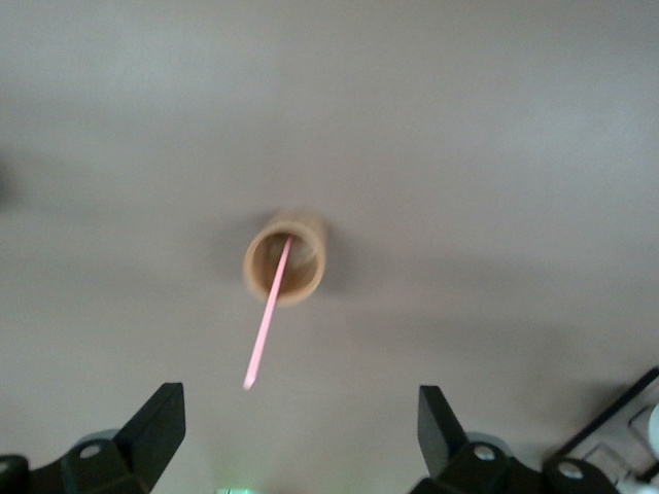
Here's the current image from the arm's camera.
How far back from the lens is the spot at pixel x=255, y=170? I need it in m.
0.497 m.
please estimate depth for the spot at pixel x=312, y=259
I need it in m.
0.499 m.
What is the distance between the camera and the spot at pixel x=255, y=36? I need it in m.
0.458 m.
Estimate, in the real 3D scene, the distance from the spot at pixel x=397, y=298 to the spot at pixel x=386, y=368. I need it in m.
0.106 m.
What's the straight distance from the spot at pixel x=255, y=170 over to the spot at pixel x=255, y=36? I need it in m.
0.153 m.
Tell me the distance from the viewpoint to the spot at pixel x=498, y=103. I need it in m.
0.473 m.
